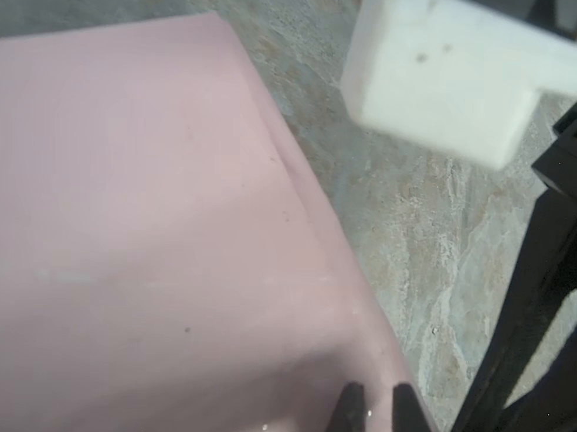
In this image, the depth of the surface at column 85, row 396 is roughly 8.0 centimeters.
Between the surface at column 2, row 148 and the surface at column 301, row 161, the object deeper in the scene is the surface at column 301, row 161.
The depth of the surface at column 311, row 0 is 21.7 centimeters.
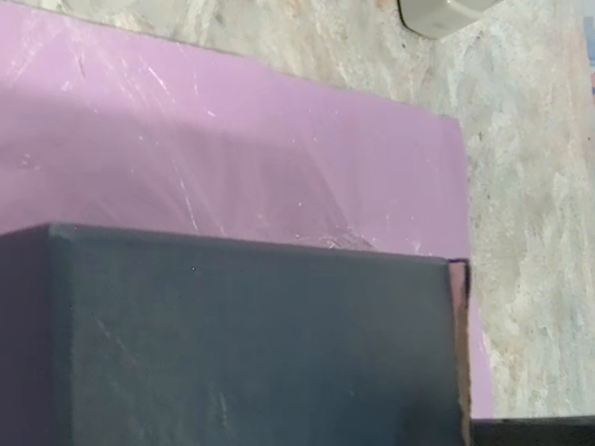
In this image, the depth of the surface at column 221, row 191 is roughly 21.7 centimeters.
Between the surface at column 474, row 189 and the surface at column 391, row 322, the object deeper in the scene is the surface at column 474, row 189.
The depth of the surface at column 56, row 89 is 16.1 centimeters.
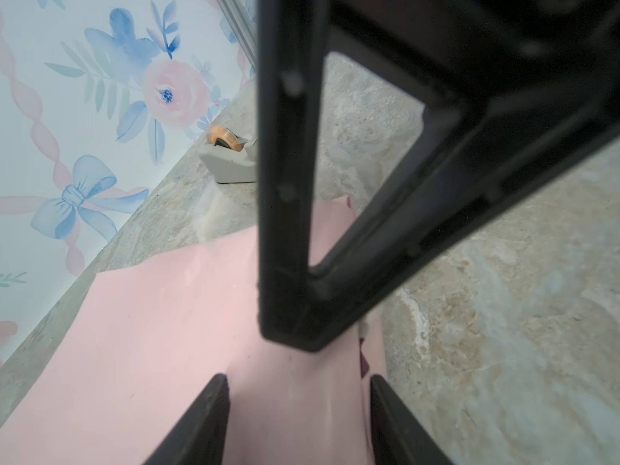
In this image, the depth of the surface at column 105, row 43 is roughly 45.5 centimeters.
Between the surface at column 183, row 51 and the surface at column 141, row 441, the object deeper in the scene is the surface at column 183, row 51.
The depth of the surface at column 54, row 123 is 40.9 centimeters.
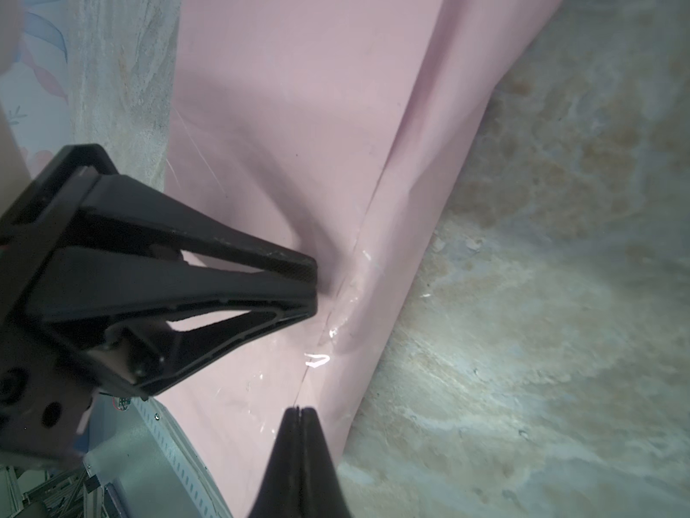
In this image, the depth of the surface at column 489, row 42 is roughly 8.5 centimeters.
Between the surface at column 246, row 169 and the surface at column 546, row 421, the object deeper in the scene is the surface at column 546, row 421.
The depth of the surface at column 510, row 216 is 15.1 centimeters.
